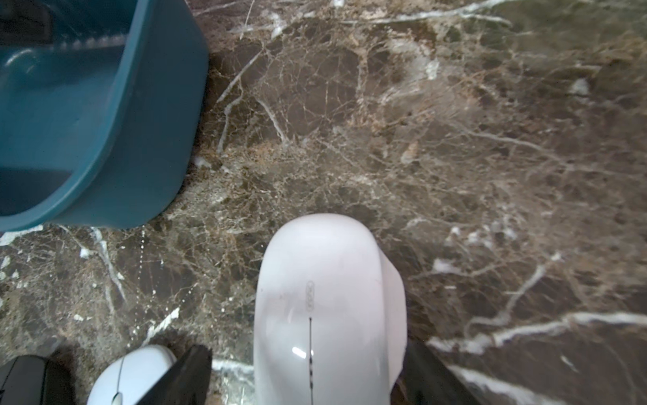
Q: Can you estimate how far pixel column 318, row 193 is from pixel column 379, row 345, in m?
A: Around 0.077 m, point to point.
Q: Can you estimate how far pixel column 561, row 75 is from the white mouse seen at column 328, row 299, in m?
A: Around 0.155 m, point to point.
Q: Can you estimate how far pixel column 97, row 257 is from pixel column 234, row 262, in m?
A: Around 0.102 m, point to point.
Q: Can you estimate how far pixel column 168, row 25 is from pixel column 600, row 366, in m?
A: Around 0.237 m, point to point.
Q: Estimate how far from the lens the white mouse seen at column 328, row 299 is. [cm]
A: Estimated at 10.6 cm.
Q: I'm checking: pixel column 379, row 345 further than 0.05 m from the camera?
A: Yes
